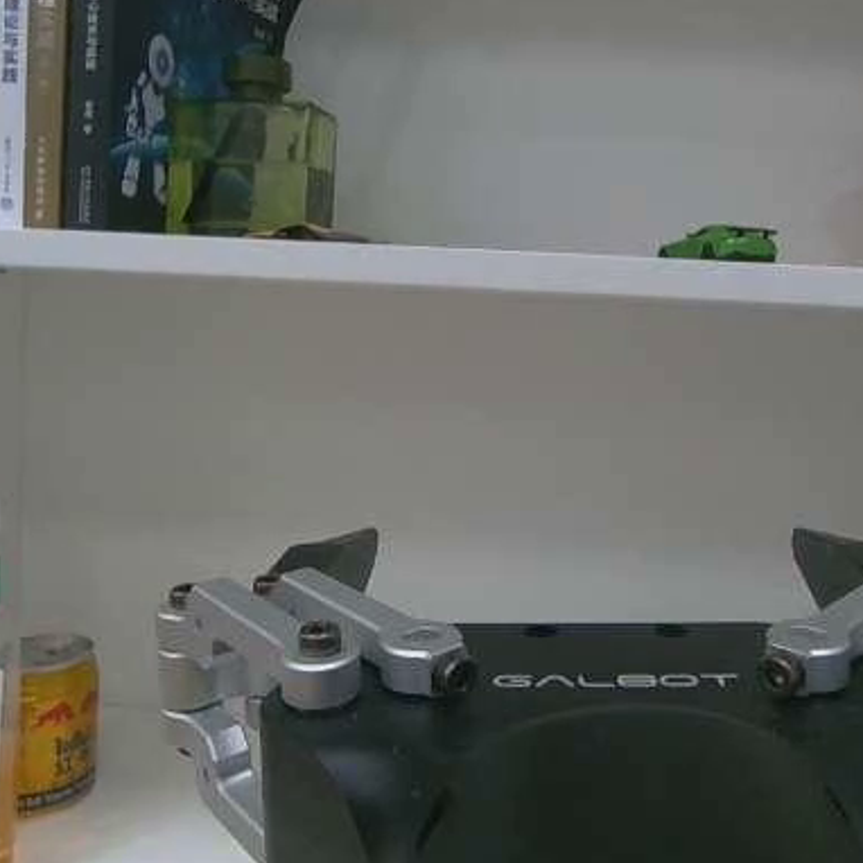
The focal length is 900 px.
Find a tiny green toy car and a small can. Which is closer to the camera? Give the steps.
Tiny green toy car: at (715, 240), depth: about 47.0 cm
Small can: at (57, 663), depth: about 54.0 cm
Compare the depths: 47.0 < 54.0
Closer: tiny green toy car
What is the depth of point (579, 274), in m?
0.41
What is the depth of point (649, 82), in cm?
63.6
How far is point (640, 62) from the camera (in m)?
0.64
